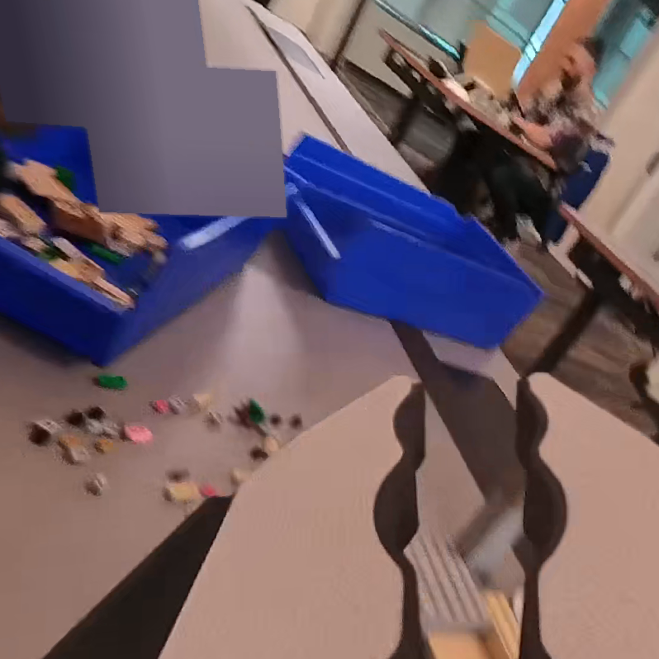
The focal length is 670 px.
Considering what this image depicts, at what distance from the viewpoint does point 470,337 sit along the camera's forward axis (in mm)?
832

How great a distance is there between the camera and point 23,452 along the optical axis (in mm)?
383

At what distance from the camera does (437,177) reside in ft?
14.424

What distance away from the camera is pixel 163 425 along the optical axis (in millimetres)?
447

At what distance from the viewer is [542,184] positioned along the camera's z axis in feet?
12.898

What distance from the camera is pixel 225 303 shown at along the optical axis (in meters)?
0.623

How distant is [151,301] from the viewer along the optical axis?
1.511 feet

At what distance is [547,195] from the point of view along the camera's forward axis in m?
3.919
